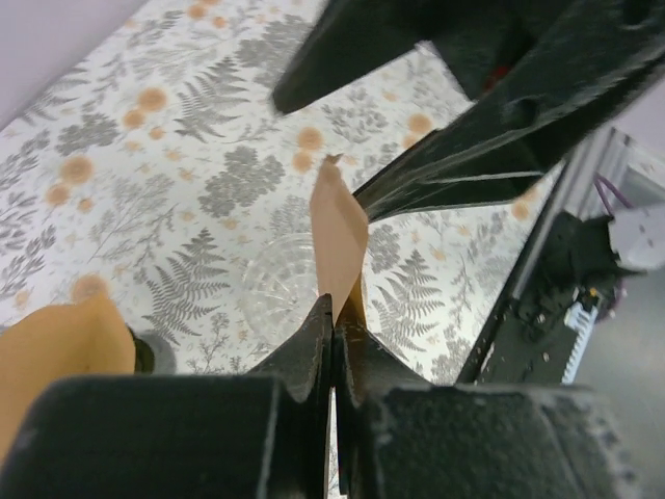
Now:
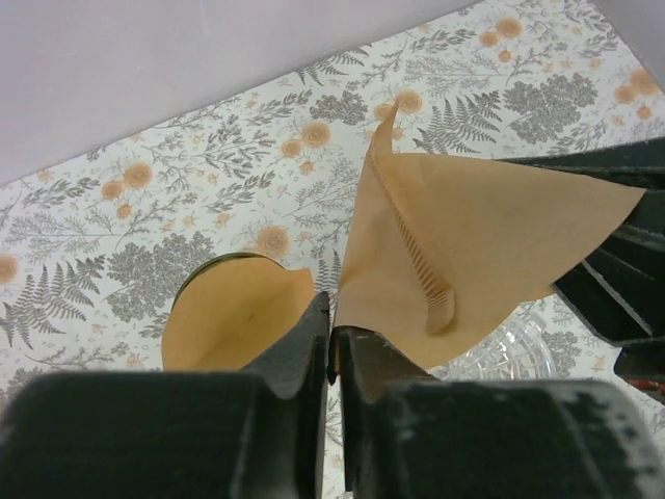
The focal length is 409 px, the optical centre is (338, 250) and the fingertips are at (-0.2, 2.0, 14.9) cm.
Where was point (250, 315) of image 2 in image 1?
[85, 365]
